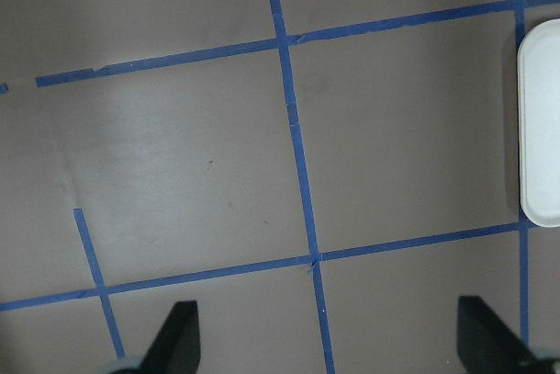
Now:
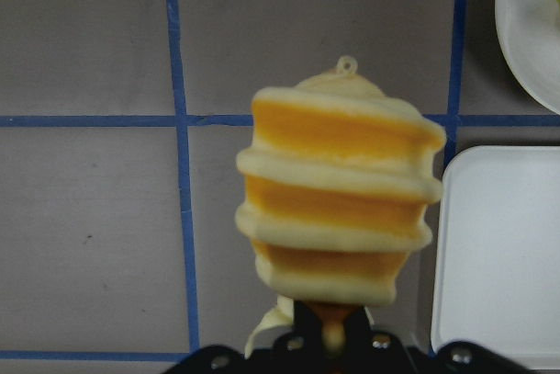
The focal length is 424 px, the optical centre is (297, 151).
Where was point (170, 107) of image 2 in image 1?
[271, 31]
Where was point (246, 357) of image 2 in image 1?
on the gripper
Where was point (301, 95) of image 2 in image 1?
moved
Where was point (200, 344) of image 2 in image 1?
[318, 244]
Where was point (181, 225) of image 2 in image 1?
[291, 138]
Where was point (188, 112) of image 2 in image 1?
[288, 33]
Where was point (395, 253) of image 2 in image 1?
moved
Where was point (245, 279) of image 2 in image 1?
[352, 179]
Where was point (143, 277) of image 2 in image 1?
[263, 192]
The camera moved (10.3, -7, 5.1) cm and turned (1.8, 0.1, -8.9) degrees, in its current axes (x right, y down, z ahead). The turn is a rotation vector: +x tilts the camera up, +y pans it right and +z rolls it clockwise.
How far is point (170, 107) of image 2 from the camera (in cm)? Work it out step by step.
Match in image 1: (271, 31)
Lens distortion: small
Without the rotation = (271, 31) rotated by (-1.8, -0.1, 8.9) degrees = (288, 43)
Parallax in x = 288 - 170 = 118 px
Pixels from centre = 288 - 297 = -9 px
Depth = (focal length * move right - pixels from centre * move ahead) / parallax = (424 * 10.3 - (-9) * 5.1) / 118 = (4367.2 - (-45.9)) / 118 = 4413.1 / 118 = 37.4 cm
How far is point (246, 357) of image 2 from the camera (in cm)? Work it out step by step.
Match in image 1: it moves with the camera, so can't triangulate
Depth by eye ≈ 11.5 cm
